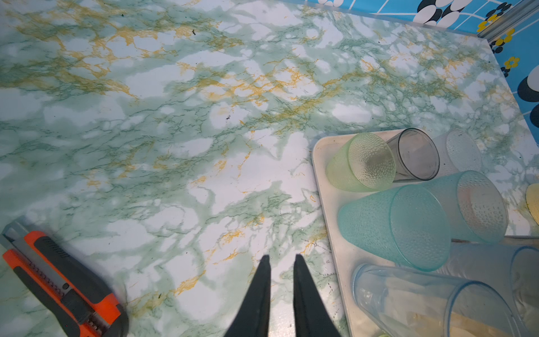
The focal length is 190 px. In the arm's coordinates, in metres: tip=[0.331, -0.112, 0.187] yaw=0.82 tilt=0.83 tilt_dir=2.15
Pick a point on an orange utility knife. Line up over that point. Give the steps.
Orange utility knife: at (58, 280)
Where the gripper would land: (245, 241)
Gap right in the image ≈ -0.185 m
Gap up in the image ≈ -0.029 m
Image right, in the arm's axes = (cos(yaw), sin(yaw)) = (cos(0.82), sin(0.82)) = (0.682, 0.731)
Image up, in the arm's axes = (-sin(yaw), cos(yaw)) = (-0.731, 0.682)
Move = gap right · image right + gap up · image up = -0.185 · (0.682, 0.731) + (-0.029) · (-0.731, 0.682) = (-0.105, -0.155) m
Goal = tip + move = (0.331, -0.112) + (-0.105, -0.155) = (0.226, -0.267) m
Distance to move = √((-0.105)² + (-0.155)²) = 0.187 m
Lined up already (within 0.02 m)? 0.187 ≥ 0.02, so no
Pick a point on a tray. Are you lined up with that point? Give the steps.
Tray: at (323, 163)
Where the gripper would land: (245, 241)
Gap right in the image ≈ 0.121 m
Gap up in the image ≈ 0.110 m
Image right, in the arm's axes = (cos(yaw), sin(yaw)) = (cos(0.82), sin(0.82)) = (0.682, 0.731)
Image up, in the arm's axes = (-sin(yaw), cos(yaw)) = (-0.731, 0.682)
Move = gap right · image right + gap up · image up = 0.121 · (0.682, 0.731) + 0.110 · (-0.731, 0.682) = (0.002, 0.163) m
Goal = tip + move = (0.331, -0.112) + (0.002, 0.163) = (0.333, 0.051) m
Distance to move = √(0.002² + 0.163²) = 0.163 m
Lined up (within 0.02 m)? 0.163 ≥ 0.02, so no
